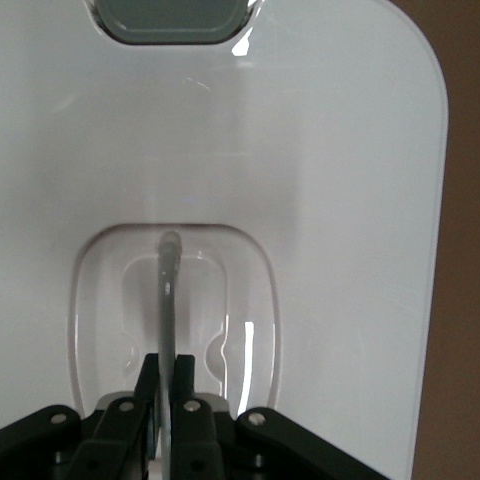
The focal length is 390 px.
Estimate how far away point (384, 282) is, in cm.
17.0
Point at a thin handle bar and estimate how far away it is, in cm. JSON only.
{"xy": [167, 285], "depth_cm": 16.5}
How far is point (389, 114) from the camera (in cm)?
16.0
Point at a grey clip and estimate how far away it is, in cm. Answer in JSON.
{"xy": [169, 19], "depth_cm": 15.1}
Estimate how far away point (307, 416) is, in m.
0.18
